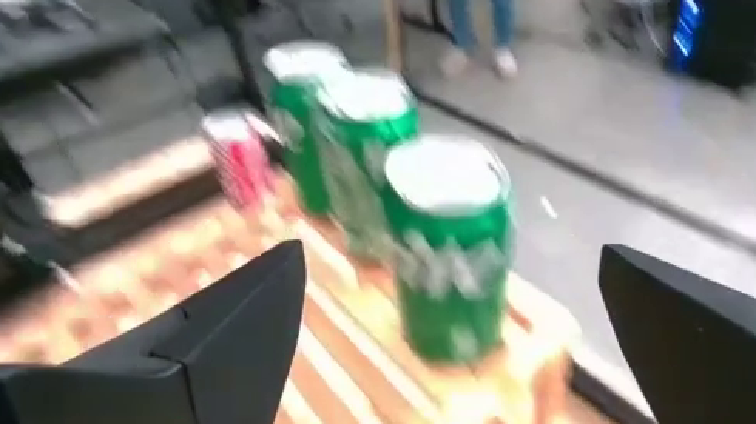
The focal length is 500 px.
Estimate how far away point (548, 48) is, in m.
3.116
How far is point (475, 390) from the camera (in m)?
0.280
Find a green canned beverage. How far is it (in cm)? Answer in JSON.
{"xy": [369, 111], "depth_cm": 29.0}
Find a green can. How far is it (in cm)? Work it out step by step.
Location: (448, 190)
Endpoints: (395, 253), (512, 244)
Size in the image = sqrt((512 - 395)^2 + (253 - 244)^2) = 117 px
Actual size ≈ 5.9 cm
Depth = focal length * actual size / size in the image = 500 * 5.9 / 117 = 25.2 cm
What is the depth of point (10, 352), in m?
0.532
